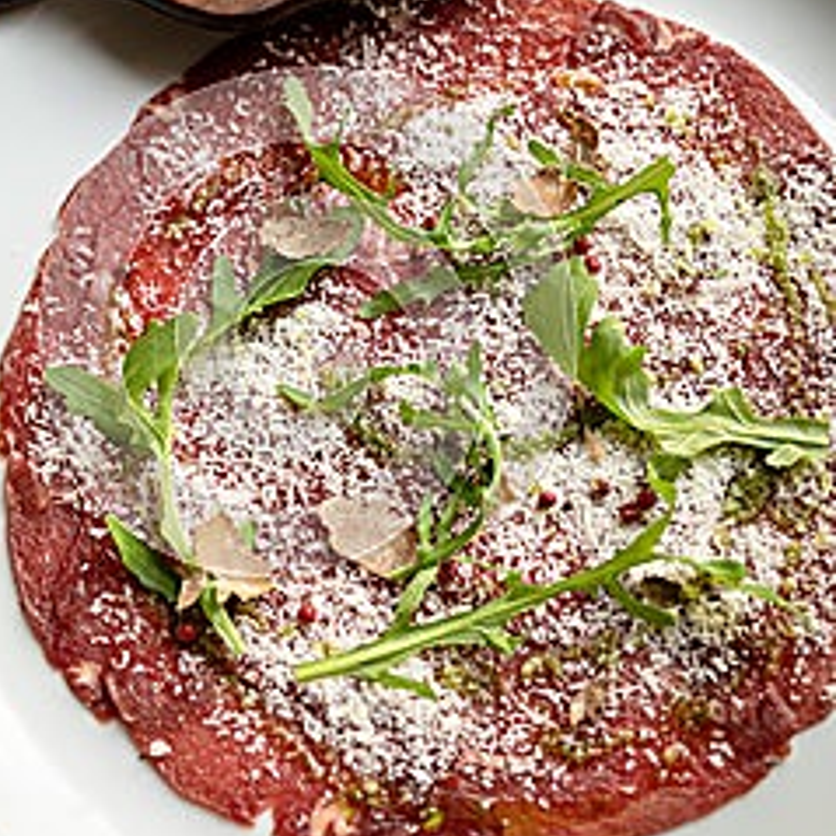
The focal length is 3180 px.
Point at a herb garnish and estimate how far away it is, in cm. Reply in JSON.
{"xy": [515, 606], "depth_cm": 76.4}
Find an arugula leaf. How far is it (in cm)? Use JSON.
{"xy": [155, 407], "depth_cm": 79.6}
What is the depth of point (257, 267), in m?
0.821
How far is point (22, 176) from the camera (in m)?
0.836
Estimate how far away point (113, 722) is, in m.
0.764
